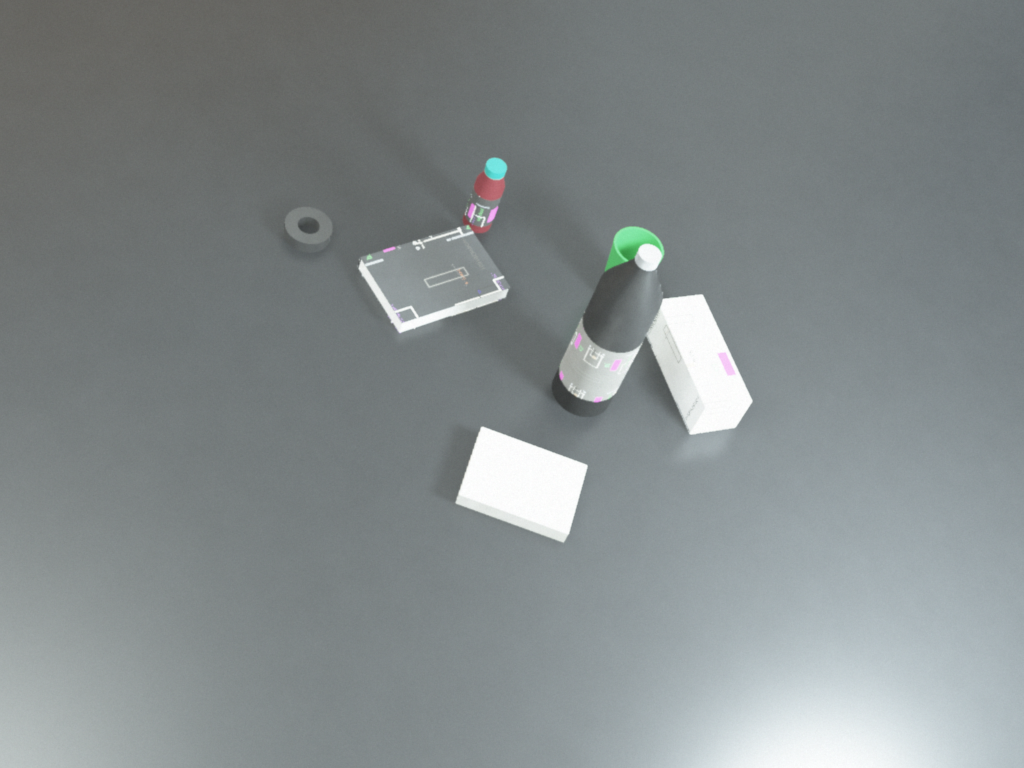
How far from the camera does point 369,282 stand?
2305 millimetres

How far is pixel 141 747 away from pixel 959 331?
1.427m

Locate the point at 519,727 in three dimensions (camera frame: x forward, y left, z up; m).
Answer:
(1.971, -0.009, -0.420)

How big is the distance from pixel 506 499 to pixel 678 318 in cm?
40.2

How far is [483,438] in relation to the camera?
2.175 metres

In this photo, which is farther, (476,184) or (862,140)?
(862,140)

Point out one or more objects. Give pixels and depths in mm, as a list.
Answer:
- box [522, 484]: 2148 mm

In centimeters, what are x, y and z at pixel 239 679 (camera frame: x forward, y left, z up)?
(191.6, 32.4, -35.1)

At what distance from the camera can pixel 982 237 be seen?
8.838 ft

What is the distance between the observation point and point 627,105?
2.662m

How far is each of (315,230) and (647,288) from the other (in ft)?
1.780

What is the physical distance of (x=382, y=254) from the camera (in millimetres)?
2315

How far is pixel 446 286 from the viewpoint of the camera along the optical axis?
231.0 centimetres

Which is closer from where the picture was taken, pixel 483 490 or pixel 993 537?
pixel 483 490

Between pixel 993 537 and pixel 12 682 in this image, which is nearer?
pixel 12 682

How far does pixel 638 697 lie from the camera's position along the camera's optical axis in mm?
2036

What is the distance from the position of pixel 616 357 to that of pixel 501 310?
0.253 meters

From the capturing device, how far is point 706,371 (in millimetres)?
2282
